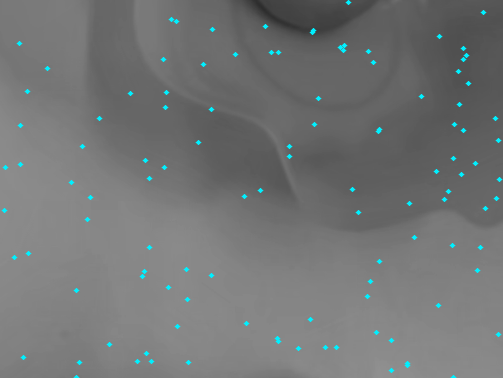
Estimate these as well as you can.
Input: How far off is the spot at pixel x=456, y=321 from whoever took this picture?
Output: 9.7in
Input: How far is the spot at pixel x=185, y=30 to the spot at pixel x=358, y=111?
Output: 3.5in
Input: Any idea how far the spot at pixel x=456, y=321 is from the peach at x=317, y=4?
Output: 6.3in
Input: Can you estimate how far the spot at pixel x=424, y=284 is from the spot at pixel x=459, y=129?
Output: 2.9in
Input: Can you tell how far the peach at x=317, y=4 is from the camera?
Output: 8.3in
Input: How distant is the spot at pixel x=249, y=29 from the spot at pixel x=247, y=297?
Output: 4.6in
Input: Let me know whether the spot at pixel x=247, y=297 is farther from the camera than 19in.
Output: no
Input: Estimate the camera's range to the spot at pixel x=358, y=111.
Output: 9.5in
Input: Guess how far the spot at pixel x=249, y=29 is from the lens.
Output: 8.9in
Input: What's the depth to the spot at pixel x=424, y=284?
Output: 9.6in
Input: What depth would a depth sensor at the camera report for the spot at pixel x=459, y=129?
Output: 9.2in
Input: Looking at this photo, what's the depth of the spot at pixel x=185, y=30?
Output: 8.4in
